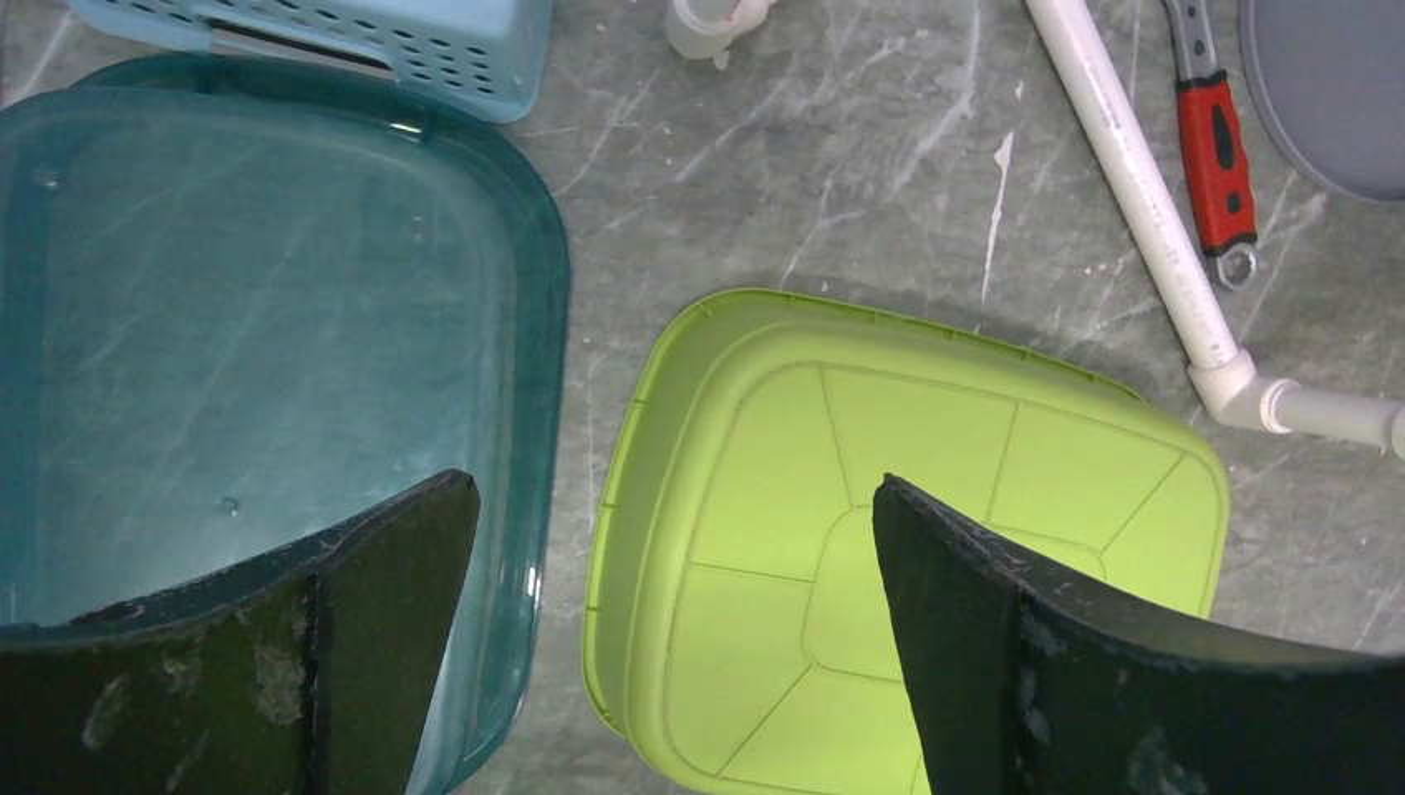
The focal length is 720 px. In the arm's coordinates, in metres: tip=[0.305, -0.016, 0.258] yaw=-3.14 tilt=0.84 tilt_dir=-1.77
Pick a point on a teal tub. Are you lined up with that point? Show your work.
Teal tub: pixel (251, 332)
Going straight down, the gripper lands at: (591, 401)
Error right in the image ≈ -0.168 m
Error up in the image ≈ 0.034 m
Image right, in the arm's axes = (cos(yaw), sin(yaw)) = (cos(-3.14), sin(-3.14)) = (-1.000, -0.002)
Image up, in the arm's axes = (-sin(yaw), cos(yaw)) = (0.002, -1.000)
Move = error right * image right + error up * image up = -0.168 * (-1.000, -0.002) + 0.034 * (0.002, -1.000) = (0.168, -0.034) m
New position = tip + move = (0.305, -0.016) + (0.168, -0.034) = (0.473, -0.050) m
Distance to move = sqrt(0.168^2 + (-0.034)^2) = 0.171 m
Lined up (within 0.02 m)? 0.171 >= 0.02, so no
